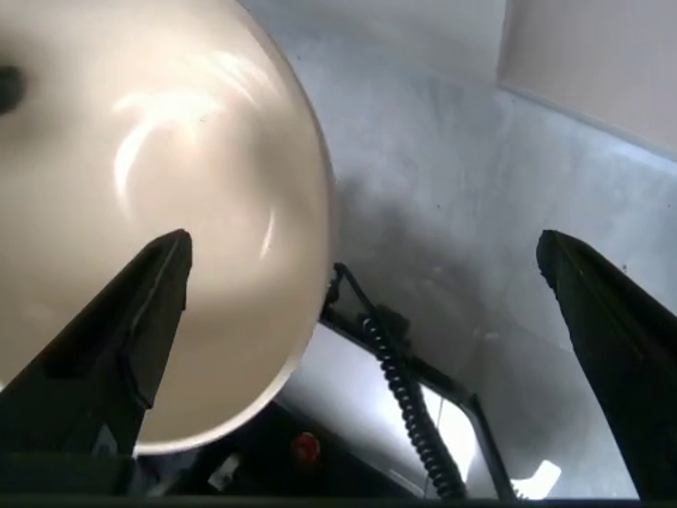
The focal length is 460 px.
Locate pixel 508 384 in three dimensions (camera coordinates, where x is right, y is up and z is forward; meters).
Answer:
(0.230, -0.176, 0.622)

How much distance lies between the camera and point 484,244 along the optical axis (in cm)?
62.3

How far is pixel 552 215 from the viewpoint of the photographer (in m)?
0.59

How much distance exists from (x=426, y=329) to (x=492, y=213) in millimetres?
184

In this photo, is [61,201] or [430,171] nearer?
[61,201]

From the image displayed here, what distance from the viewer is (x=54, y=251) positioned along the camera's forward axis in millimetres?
174

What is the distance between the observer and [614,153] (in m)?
0.54

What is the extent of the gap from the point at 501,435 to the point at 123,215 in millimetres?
613

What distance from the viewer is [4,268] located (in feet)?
0.56

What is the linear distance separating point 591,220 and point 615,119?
158 mm

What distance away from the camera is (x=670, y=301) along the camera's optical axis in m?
0.56

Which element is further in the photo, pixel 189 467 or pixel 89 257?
pixel 189 467

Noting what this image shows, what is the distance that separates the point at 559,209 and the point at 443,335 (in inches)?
8.85

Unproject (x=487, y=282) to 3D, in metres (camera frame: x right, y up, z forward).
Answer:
(0.201, -0.039, 0.624)

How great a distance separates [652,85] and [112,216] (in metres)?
0.49

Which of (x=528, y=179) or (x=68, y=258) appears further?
(x=528, y=179)

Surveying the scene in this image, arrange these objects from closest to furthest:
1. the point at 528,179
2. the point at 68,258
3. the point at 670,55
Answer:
the point at 68,258
the point at 670,55
the point at 528,179

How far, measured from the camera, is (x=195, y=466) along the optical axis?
49.4 centimetres

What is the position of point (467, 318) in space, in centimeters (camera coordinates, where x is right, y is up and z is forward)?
(17.8, -8.8, 63.4)

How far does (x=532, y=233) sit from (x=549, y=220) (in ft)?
0.09

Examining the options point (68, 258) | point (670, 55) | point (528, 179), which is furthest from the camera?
point (528, 179)

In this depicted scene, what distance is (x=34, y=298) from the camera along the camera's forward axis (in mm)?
170

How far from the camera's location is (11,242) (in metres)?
0.17
